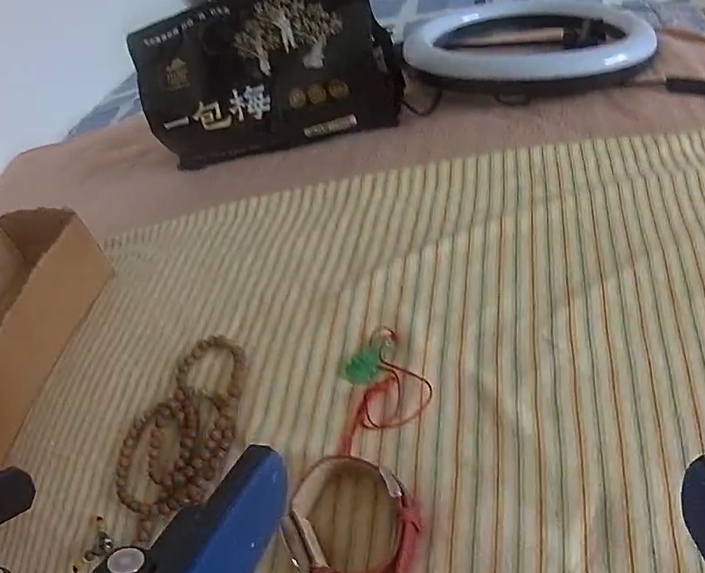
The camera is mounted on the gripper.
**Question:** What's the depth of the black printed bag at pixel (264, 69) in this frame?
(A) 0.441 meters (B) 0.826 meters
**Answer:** A

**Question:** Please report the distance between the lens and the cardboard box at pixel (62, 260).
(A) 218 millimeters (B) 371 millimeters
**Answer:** B

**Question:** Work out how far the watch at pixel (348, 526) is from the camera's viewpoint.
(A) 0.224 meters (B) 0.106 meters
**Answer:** A

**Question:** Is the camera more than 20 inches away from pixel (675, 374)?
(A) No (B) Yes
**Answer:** A

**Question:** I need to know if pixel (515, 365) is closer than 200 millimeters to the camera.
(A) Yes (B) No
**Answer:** B

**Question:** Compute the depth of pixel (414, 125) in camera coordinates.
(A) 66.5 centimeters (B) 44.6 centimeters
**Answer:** B

